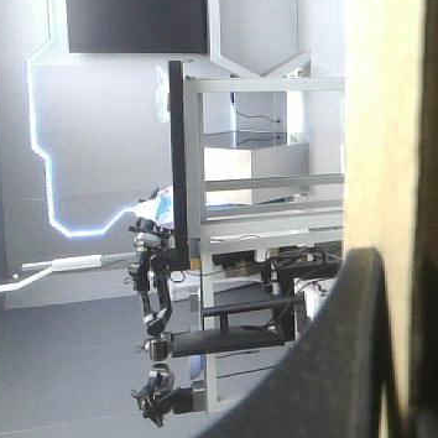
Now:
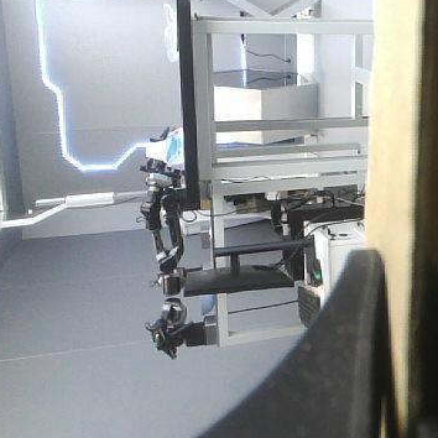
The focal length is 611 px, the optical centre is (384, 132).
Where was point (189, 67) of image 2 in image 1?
[180, 126]
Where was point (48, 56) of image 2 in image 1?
[39, 122]
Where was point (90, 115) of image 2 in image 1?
[79, 180]
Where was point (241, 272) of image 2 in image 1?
[230, 332]
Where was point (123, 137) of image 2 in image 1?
[111, 202]
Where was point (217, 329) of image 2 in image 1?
[205, 395]
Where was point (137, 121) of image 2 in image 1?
[127, 186]
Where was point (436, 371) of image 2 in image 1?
on the gripper
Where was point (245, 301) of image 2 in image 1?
[235, 364]
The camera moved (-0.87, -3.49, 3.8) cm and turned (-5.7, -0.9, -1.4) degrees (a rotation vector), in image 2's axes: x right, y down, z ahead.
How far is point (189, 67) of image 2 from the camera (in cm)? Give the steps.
Same point in image 1: (180, 126)
Lens distortion: small
Without the rotation = (180, 126) rotated by (5.7, 0.9, 1.4) degrees = (190, 60)
Shift in y = 60 - 67 = -7 px, too small to triangulate
Depth by eye ≈ 241.3 cm
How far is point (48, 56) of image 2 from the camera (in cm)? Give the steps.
Same point in image 1: (39, 122)
Lens distortion: too large to triangulate
Depth by eye ≈ 497.3 cm
